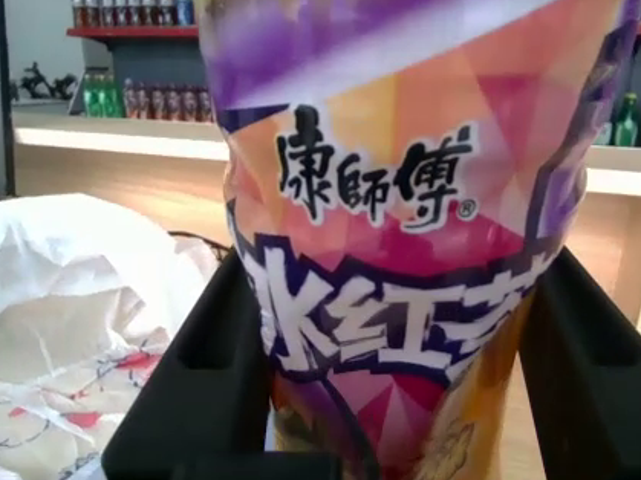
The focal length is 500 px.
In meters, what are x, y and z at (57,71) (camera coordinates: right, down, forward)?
(-1.198, -0.775, 2.387)

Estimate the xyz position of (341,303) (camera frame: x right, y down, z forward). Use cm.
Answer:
(0.3, 0.9, 7.2)

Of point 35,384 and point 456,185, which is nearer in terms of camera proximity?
point 456,185

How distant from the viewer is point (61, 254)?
1.581 feet

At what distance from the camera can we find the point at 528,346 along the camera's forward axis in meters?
0.102

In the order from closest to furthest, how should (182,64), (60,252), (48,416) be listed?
(48,416) → (60,252) → (182,64)

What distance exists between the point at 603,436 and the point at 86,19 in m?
2.675

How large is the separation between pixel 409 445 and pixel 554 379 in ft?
0.093

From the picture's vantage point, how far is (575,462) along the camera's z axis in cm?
7.7

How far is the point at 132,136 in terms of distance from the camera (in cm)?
55.7

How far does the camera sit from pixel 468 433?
0.096 meters

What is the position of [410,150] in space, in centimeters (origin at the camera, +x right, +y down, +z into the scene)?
(1.1, -1.0, 5.8)

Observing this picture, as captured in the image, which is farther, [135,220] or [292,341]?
[135,220]

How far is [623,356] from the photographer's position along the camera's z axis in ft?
0.261

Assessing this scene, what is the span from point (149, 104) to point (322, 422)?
7.025 feet

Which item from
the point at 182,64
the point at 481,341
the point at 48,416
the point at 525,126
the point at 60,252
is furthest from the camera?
the point at 182,64

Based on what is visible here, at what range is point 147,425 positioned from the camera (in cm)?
7.2

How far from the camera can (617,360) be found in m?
0.080

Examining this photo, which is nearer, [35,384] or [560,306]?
[560,306]

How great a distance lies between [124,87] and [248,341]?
2221mm

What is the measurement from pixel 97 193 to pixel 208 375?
0.731 metres

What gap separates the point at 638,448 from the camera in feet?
0.208

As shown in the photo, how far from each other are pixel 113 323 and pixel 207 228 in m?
0.218
